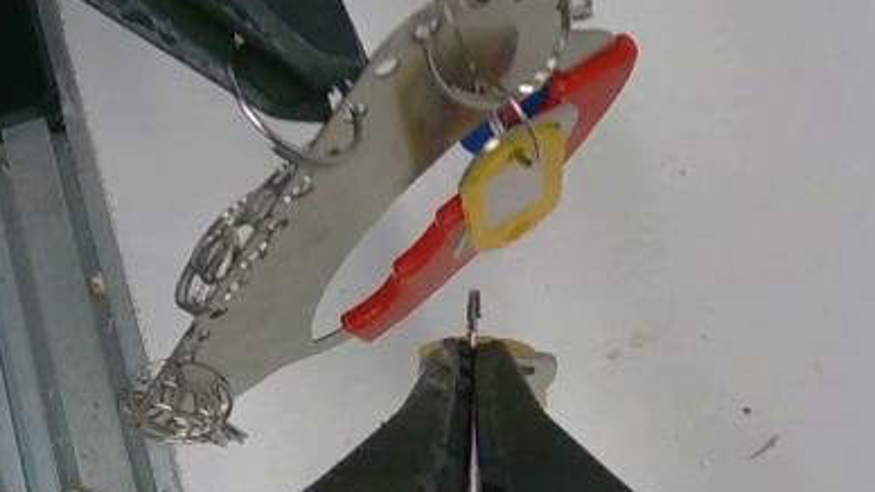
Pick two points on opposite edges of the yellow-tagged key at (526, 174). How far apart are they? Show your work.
Real span ≈ 2.2 cm
Endpoints: (468, 221), (565, 144)
Span in pixels = sqrt((565 - 468)^2 + (221 - 144)^2) = 124 px
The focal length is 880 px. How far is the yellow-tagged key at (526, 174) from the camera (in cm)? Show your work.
Depth = focal length * real span / span in pixels = 880 * 2.2 / 124 = 15.6 cm
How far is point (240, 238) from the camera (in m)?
0.154
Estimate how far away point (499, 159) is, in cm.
14.9
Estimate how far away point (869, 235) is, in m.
0.395
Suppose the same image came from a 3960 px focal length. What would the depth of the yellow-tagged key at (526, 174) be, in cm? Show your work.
Depth = focal length * real span / span in pixels = 3960 * 2.2 / 124 = 70.3 cm
